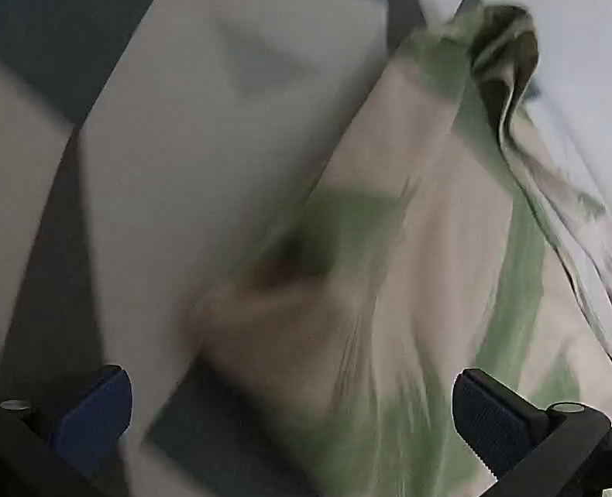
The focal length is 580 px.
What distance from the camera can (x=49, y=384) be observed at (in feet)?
0.442

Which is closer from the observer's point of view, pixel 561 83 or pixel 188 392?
pixel 188 392

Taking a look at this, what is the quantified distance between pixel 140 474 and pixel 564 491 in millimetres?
110

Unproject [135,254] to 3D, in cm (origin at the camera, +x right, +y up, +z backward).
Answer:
(-4.9, -0.2, -16.1)

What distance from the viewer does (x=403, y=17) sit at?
0.968ft

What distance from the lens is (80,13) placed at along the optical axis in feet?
0.546

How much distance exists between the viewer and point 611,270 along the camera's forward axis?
1.370 ft

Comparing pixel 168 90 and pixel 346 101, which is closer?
pixel 168 90

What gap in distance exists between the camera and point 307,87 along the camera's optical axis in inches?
8.96

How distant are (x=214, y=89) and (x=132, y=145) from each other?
1.65 inches

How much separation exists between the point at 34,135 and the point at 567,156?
37.8cm

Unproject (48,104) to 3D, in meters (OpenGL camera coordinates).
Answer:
(-0.075, 0.042, -0.153)

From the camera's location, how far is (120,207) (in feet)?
0.530

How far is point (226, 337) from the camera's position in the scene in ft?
0.547

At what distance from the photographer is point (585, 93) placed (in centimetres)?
42.8

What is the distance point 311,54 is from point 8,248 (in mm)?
151

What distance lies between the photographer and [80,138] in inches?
6.21

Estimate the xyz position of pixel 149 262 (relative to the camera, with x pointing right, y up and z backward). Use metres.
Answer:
(-0.045, -0.004, -0.163)

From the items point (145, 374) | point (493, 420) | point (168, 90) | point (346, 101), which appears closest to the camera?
point (493, 420)

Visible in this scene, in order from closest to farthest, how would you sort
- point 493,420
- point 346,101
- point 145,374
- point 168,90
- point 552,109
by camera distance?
point 493,420 → point 145,374 → point 168,90 → point 346,101 → point 552,109

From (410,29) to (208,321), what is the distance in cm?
20.8

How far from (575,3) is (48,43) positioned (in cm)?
38.9
